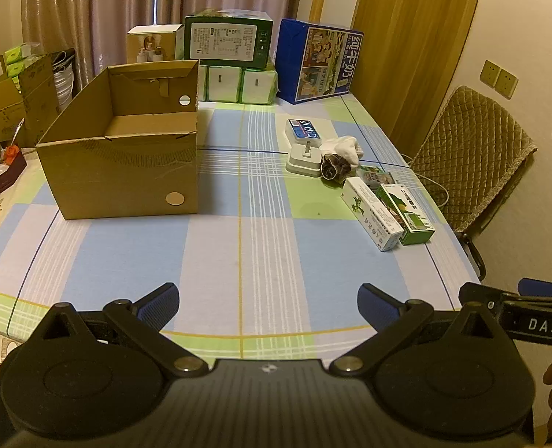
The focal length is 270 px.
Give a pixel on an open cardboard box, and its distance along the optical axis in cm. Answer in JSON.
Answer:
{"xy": [122, 177], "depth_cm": 29.1}

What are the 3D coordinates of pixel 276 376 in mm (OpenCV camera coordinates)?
(0, 36, 57)

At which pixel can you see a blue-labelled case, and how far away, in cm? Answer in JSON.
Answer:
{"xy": [303, 130], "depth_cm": 52.3}

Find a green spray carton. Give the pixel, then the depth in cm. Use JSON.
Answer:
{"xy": [406, 213], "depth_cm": 39.8}

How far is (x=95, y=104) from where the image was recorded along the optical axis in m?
0.403

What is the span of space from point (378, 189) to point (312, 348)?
300 millimetres

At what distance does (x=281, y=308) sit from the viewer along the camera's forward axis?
29.3 centimetres

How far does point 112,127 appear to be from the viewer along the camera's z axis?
487mm

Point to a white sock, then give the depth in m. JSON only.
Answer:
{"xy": [344, 148], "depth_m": 0.474}

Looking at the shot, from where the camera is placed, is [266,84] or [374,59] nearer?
[266,84]

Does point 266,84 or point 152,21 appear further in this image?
point 152,21

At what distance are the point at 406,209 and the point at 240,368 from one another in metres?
0.413

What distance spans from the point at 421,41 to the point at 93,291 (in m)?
1.150

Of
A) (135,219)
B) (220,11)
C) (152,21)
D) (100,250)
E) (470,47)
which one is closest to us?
(100,250)

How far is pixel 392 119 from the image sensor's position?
0.977m

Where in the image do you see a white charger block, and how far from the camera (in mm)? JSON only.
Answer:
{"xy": [303, 160], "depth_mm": 461}

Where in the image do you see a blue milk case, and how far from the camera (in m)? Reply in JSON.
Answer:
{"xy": [318, 65], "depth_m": 0.638}

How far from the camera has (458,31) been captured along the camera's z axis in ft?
2.199

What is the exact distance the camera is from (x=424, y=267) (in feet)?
1.202

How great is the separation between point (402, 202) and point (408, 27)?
0.745m

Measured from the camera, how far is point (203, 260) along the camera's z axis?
319mm

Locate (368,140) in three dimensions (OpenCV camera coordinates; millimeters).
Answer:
(225, -202, 613)

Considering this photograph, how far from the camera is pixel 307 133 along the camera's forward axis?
51.6 centimetres
